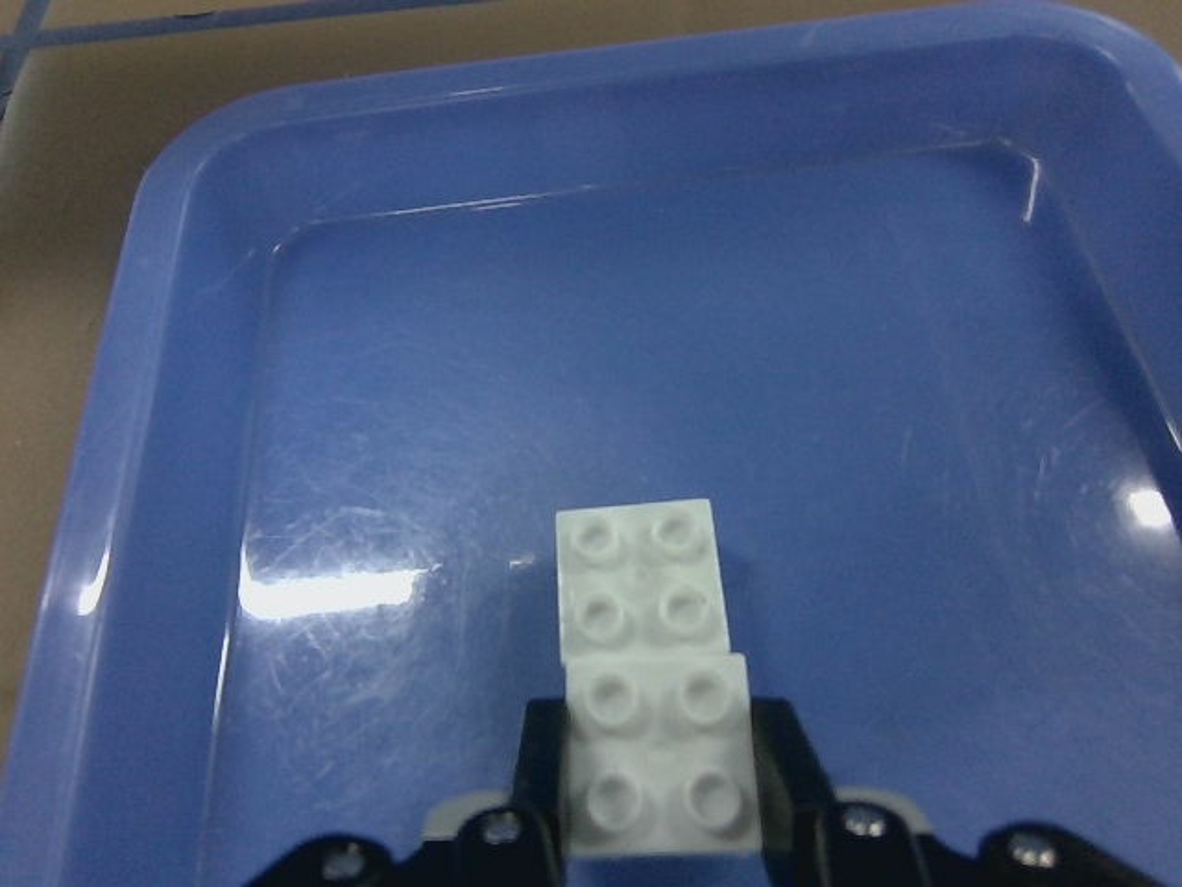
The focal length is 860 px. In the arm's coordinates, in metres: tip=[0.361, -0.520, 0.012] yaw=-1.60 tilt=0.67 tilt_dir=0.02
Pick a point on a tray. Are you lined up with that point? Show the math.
Tray: pixel (835, 278)
Spot straight below the gripper: (657, 752)
Error right in the picture ≈ 0.054 m
Error up in the picture ≈ 0.121 m
Picture right, in the arm's axes = (cos(yaw), sin(yaw)) = (cos(-1.60), sin(-1.60)) = (-0.029, -1.000)
Picture up, in the arm's axes = (-sin(yaw), cos(yaw)) = (1.000, -0.029)
Move = error right × picture right + error up × picture up = 0.054 × (-0.029, -1.000) + 0.121 × (1.000, -0.029) = (0.119, -0.058) m
Target = tip + move = (0.361, -0.520) + (0.119, -0.058) = (0.480, -0.578) m
Length of the move = √(0.119² + (-0.058)²) = 0.132 m
Lined up (within 0.02 m)? 0.132 ≥ 0.02, so no
